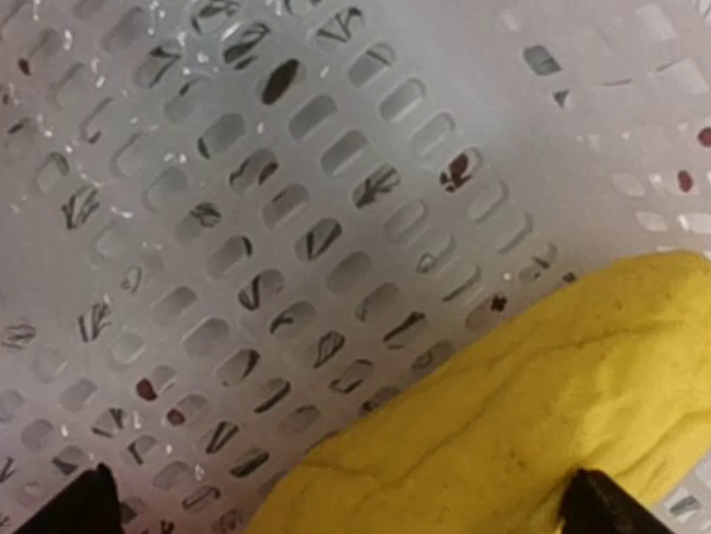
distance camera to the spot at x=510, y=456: 10 centimeters
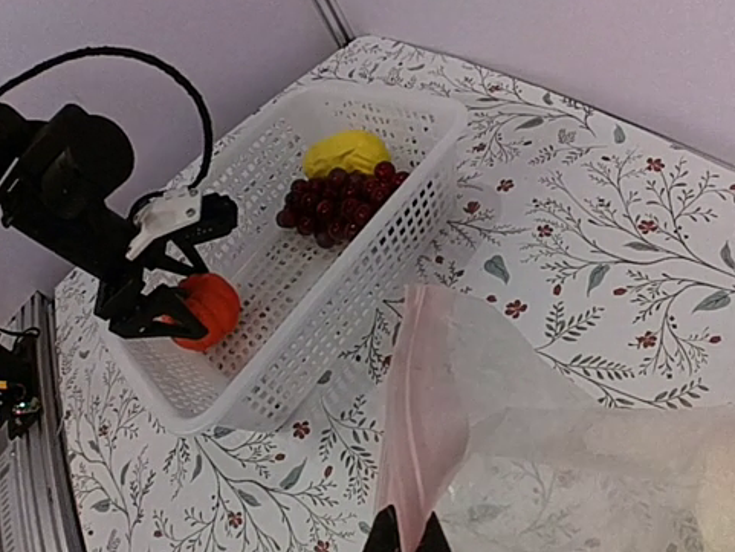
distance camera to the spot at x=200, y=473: 43 centimeters
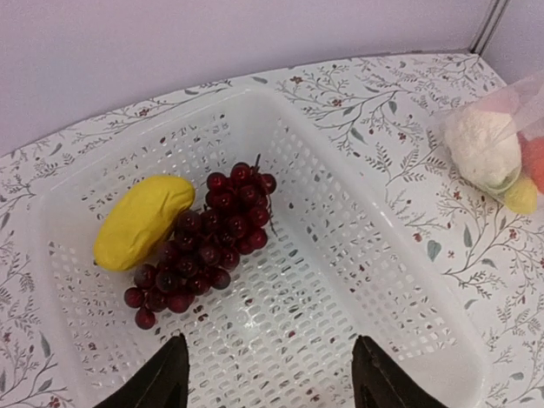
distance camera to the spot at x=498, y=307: 27 centimeters
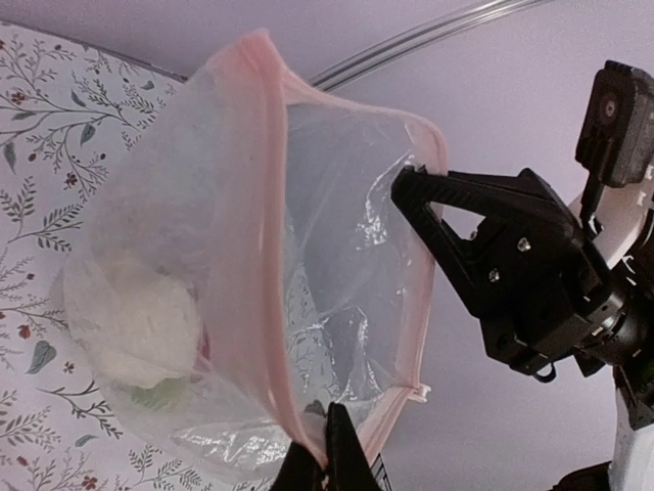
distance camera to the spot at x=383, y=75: 60 centimeters
